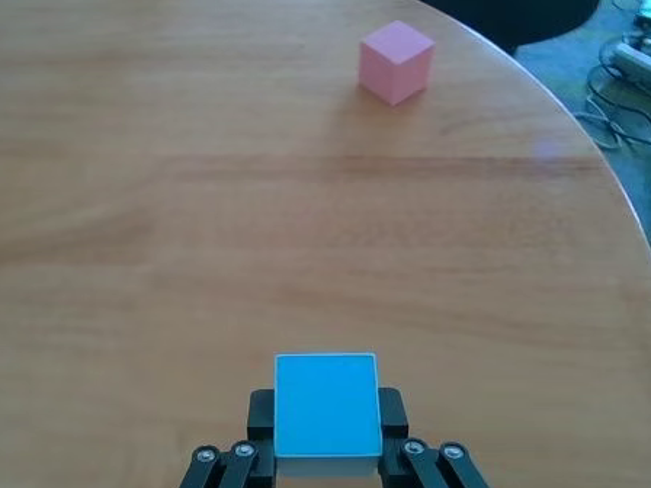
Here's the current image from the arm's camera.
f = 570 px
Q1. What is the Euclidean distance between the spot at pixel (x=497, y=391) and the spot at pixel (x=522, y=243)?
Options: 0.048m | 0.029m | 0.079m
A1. 0.079m

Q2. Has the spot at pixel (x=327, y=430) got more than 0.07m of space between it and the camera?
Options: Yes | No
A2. Yes

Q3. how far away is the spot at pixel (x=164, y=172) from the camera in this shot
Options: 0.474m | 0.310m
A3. 0.310m

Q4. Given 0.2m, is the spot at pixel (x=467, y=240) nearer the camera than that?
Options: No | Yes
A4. No

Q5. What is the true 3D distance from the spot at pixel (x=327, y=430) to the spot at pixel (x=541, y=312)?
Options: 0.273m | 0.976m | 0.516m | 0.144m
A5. 0.144m

